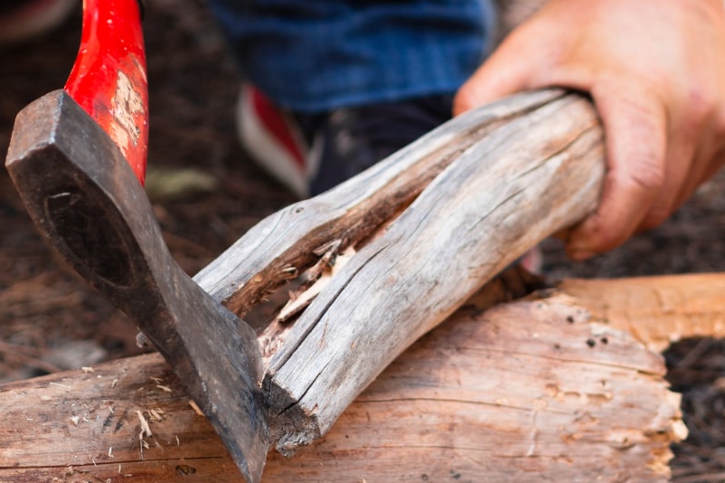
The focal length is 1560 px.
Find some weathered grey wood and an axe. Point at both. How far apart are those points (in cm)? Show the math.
Weathered grey wood: at (425, 268), depth ~ 63.7 cm
Axe: at (109, 184), depth ~ 50.2 cm
Gap in the image plane ~ 11.3 cm
Depth gap = 63.7 - 50.2 = 13.5 cm
Total distance = sqrt(gap in the image plane**2 + depth gap**2) = sqrt(11.3**2 + 13.5**2) = 17.6 cm
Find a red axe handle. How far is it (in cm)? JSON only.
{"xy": [109, 14], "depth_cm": 61.1}
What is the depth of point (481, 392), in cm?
63.7
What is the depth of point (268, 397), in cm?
56.7
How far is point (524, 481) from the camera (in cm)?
63.2
